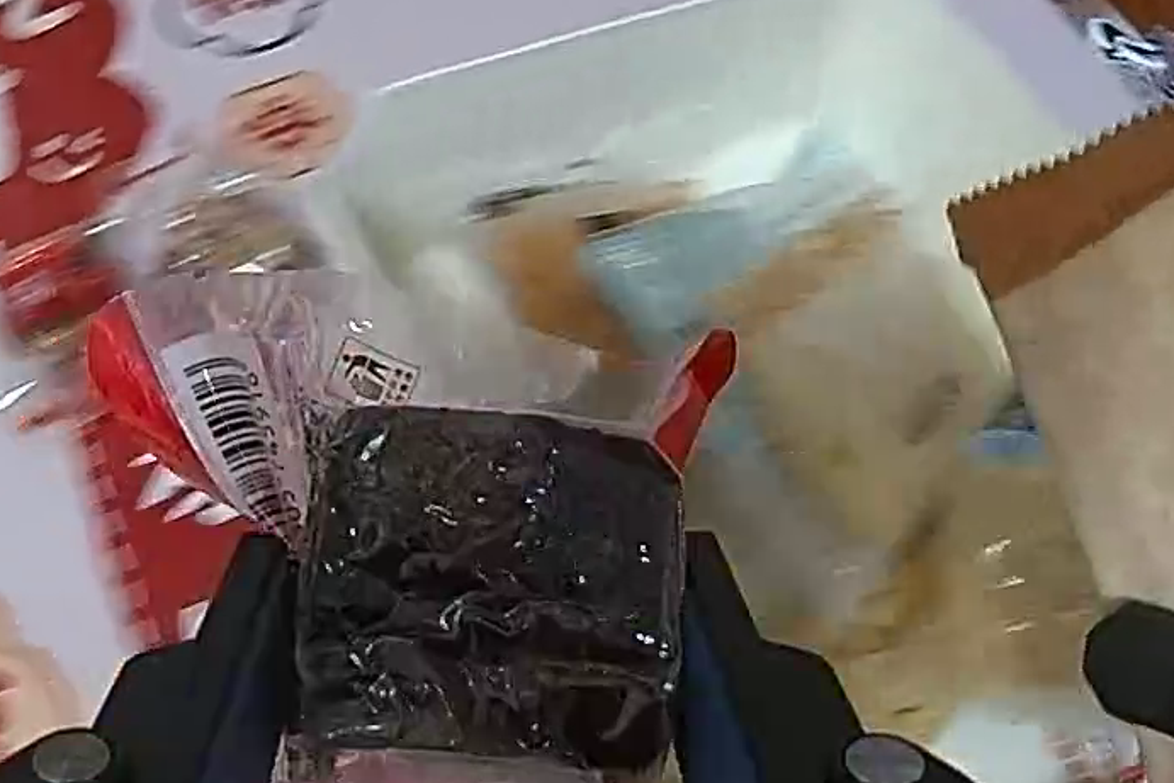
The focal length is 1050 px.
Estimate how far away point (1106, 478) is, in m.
0.128
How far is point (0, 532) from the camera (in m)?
0.323
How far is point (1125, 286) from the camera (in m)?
0.122
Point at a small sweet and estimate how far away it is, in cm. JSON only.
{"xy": [490, 578], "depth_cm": 10.5}
